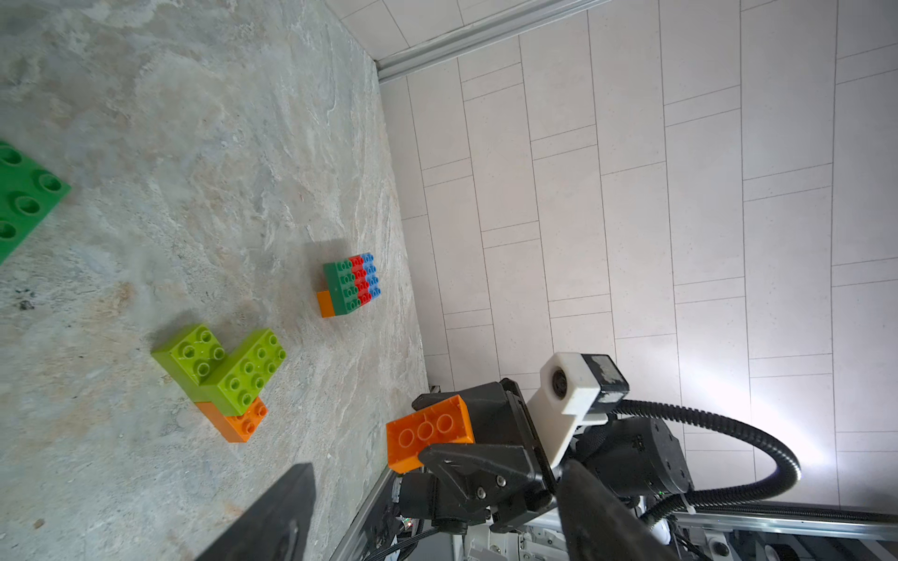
[request] If I'm facing the camera, should I look to my right or left of the green brick located at 235,382 to find the block located at 441,423?
[reply] left
[request] Working left-to-right across the frame, which of the orange brick located at 235,427 and the block located at 441,423 gets handled last, the orange brick located at 235,427 or the block located at 441,423?
[reply] the block
[request] To group a napkin with the green brick located at 235,382, which side of the photo, right or left, should it be placed on?
[reply] left
[request] Once the photo is flipped left to right, which side of the frame holds the orange brick located at 235,427, left or right?
[reply] right
